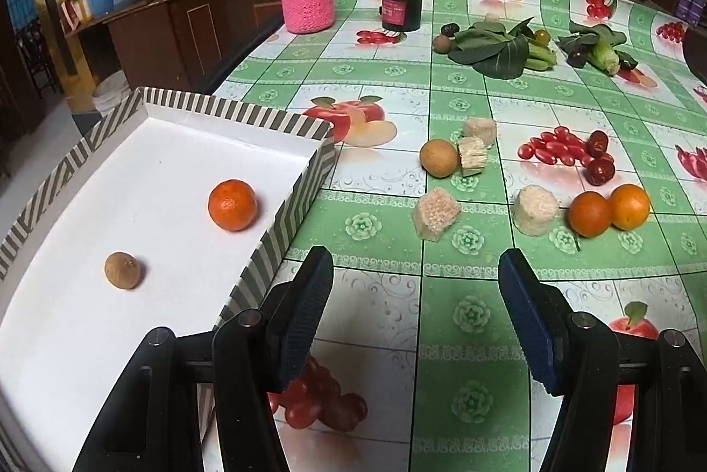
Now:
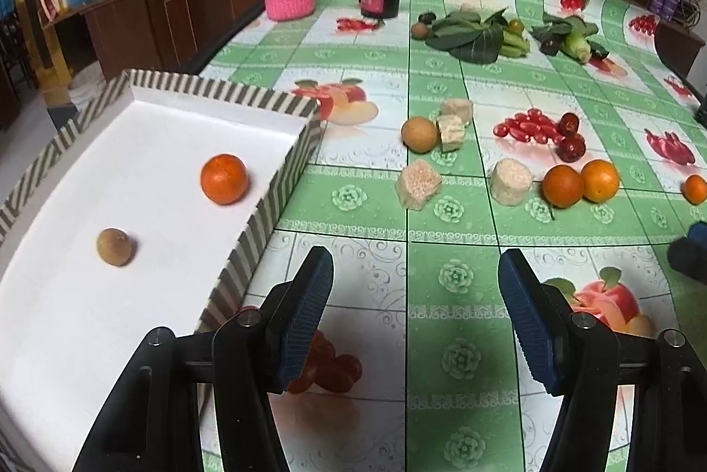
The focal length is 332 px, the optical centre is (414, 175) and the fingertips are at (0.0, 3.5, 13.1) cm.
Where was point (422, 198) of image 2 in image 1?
[439, 230]
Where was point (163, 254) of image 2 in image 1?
[171, 280]
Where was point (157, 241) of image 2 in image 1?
[165, 266]
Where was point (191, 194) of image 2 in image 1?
[199, 219]
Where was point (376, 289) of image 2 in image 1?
[386, 327]
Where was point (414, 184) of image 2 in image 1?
[430, 214]
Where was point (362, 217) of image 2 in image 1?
[375, 248]
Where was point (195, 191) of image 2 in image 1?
[203, 216]
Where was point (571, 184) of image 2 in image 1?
[598, 211]
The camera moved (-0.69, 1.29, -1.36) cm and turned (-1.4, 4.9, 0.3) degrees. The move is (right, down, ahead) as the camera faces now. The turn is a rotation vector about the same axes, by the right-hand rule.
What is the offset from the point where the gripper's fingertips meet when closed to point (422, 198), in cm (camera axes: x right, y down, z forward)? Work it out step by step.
Match in image 1: (439, 230)
Lens distortion: small
Corrected for the turn = (439, 230) rotated by (1.4, -4.9, -0.3) degrees = (411, 221)
Shift in y = 221 - 198 = 23 px
Pixels from centre = 221 - 175 = 46 px
Depth = (focal length * move down - pixels from centre * move ahead) / shift = (332 * 1.29 - 46 * (-1.36)) / 23 = (428.28 - (-62.56)) / 23 = 490.84 / 23 = 21.3 cm
Right of the camera = (x - centre x) * depth / focal length = (422 - 414) * 21.3 / 332 = 0.5 cm
Down from the camera = (y - centre y) * depth / focal length = (198 - 175) * 21.3 / 332 = 1.5 cm
Offset = (right, down, depth) - fingertips = (0.5, 1.5, 21.3) - (0.0, 3.5, 13.1) = (0.5, -2.0, 8.2) cm
Would closing now pinch that exact spot? no
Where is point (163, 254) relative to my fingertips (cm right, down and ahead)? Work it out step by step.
Match in image 1: (171, 280)
Lens distortion: too large to triangulate
Estimated depth: about 15.8 cm
Right of the camera: about -15.5 cm
Down from the camera: about 4.9 cm
Offset = (right, down, depth) - fingertips = (-15.5, 4.9, 15.8) - (0.0, 3.5, 13.1) = (-15.5, 1.4, 2.7) cm
Would closing now pinch that exact spot? no
